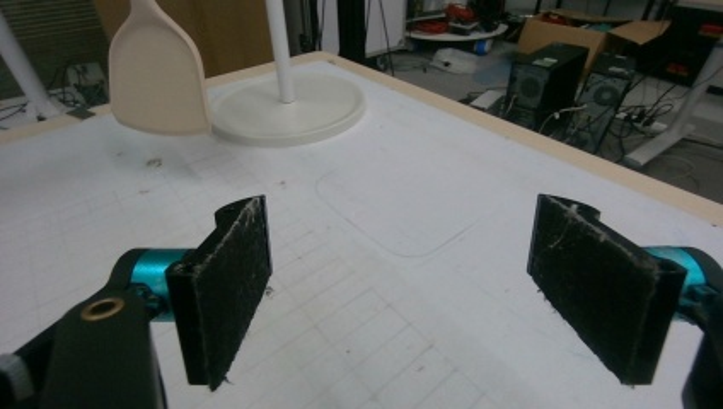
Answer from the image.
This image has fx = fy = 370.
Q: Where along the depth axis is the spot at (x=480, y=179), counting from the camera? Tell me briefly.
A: Depth: 14.4 inches.
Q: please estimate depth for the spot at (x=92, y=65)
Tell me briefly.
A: That's 81.7 inches.
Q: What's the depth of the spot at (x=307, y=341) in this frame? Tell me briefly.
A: It's about 9.2 inches away.
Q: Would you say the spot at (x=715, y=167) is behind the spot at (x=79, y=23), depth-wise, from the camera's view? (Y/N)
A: N
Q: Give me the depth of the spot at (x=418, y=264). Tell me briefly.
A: Looks like 11.1 inches.
